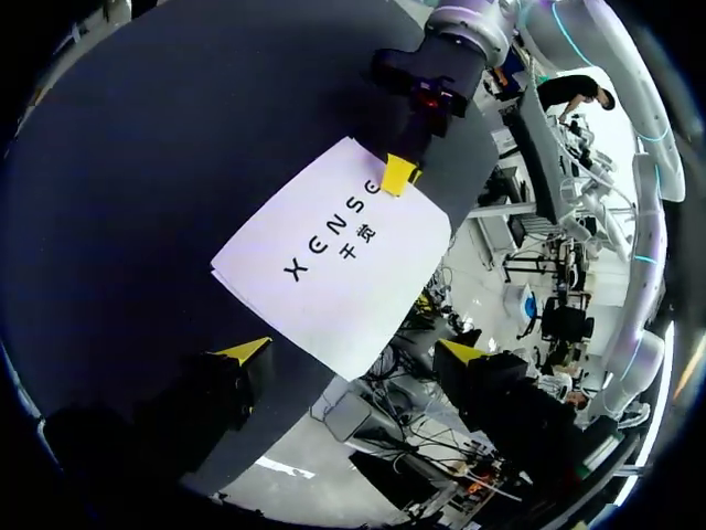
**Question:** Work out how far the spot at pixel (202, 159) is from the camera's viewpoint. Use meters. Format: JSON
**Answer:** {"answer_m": 0.188}

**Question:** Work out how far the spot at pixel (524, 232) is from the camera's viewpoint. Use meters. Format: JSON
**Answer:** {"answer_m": 1.571}

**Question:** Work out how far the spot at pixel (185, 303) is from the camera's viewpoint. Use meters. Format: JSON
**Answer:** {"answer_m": 0.185}

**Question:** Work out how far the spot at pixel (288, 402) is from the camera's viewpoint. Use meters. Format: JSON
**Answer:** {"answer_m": 0.238}

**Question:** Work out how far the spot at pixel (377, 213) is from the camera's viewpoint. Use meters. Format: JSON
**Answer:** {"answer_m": 0.211}

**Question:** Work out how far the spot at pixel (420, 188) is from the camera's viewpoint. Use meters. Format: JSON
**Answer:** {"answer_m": 0.340}

